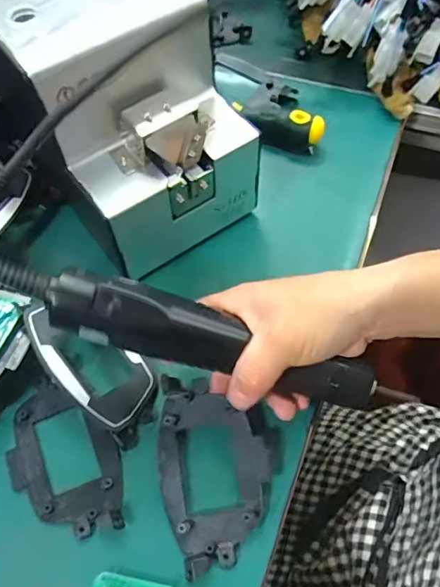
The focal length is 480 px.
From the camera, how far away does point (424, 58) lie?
1.513 feet

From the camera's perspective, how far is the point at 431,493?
1.143ft

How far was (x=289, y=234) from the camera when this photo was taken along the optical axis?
1.372 ft

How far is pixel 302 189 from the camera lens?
17.02 inches

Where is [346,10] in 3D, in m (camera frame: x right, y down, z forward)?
(0.107, -0.238, 0.453)

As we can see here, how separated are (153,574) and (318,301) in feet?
0.61

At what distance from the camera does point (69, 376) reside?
31.3 cm

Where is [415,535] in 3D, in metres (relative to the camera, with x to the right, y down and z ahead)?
(0.144, 0.178, 0.339)

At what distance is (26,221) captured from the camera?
1.368 ft

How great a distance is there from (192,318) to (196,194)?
0.11 m

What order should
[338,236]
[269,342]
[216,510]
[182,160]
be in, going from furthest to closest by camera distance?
[338,236]
[182,160]
[216,510]
[269,342]

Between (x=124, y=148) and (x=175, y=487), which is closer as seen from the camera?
(x=175, y=487)

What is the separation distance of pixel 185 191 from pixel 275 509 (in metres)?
0.22

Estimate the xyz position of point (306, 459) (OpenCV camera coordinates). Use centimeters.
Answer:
(9.2, 17.7, 49.6)

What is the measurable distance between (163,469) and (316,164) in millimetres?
290

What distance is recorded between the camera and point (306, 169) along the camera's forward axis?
0.44 m

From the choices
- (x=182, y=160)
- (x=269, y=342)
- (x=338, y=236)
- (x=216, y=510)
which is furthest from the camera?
(x=338, y=236)

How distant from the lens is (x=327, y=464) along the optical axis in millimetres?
484

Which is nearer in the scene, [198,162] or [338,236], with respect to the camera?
[198,162]

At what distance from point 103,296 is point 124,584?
16.9 centimetres

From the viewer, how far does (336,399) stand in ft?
1.00

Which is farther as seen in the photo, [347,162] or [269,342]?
[347,162]

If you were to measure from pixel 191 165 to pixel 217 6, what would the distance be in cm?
30.2
